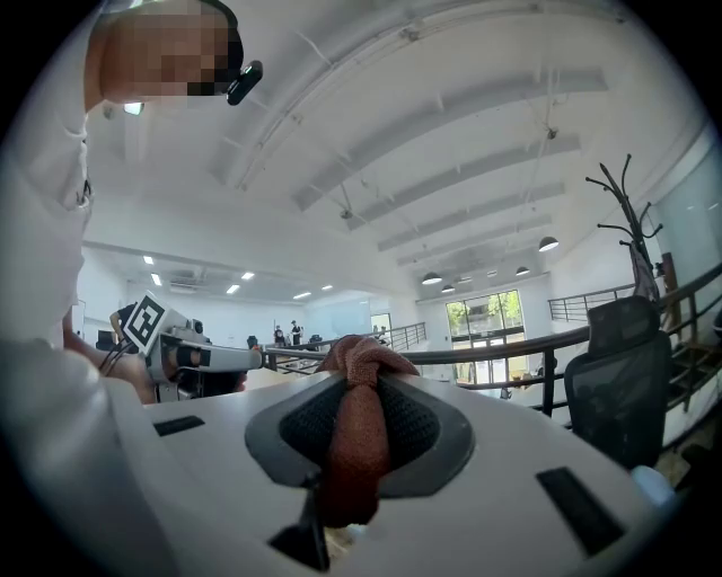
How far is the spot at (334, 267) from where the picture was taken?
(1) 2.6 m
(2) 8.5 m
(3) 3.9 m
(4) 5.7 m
3
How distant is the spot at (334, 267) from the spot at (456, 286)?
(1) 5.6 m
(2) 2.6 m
1
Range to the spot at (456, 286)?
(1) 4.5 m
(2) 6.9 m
2
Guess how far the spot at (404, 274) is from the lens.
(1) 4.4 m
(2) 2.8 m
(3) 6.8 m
3
